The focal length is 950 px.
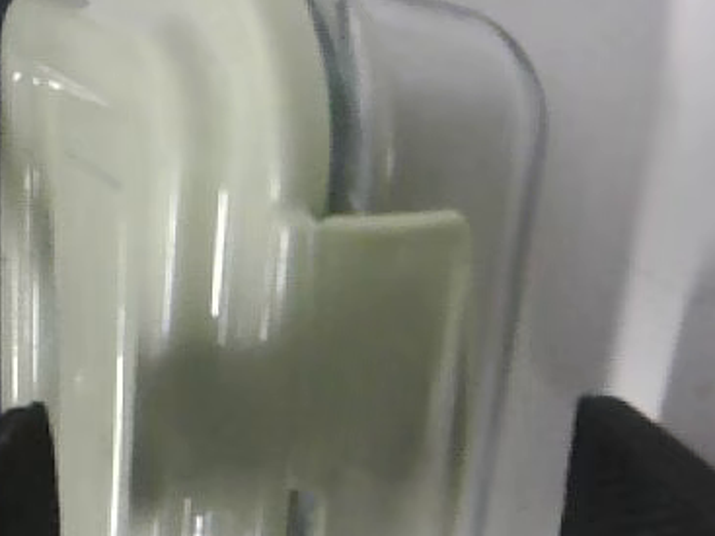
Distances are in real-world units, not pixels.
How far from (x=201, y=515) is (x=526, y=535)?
0.064 m

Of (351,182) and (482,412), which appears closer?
(351,182)

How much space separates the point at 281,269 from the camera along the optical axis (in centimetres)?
10.9

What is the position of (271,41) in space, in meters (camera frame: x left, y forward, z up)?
(0.010, 0.108, 0.026)

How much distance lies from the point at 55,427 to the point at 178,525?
5.4cm

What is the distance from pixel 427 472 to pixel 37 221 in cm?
8.5

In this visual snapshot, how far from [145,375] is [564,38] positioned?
7.9 centimetres

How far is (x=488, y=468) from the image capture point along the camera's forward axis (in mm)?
168

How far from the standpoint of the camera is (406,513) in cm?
12.4

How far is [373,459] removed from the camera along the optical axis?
118mm

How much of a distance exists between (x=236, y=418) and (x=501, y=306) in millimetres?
58

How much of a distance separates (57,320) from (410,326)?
7.6cm

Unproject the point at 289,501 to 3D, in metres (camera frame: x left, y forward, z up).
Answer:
(0.008, 0.117, -0.028)

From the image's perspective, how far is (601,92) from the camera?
0.462ft

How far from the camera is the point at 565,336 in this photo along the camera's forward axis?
15.1cm

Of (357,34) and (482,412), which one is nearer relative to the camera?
(357,34)

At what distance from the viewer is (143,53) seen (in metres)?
0.122

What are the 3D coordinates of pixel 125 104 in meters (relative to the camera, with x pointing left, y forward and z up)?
(0.031, 0.127, 0.022)

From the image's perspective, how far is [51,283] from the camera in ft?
0.546

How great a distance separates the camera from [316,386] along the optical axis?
0.370 feet

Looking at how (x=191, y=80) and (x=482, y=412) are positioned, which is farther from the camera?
(x=482, y=412)
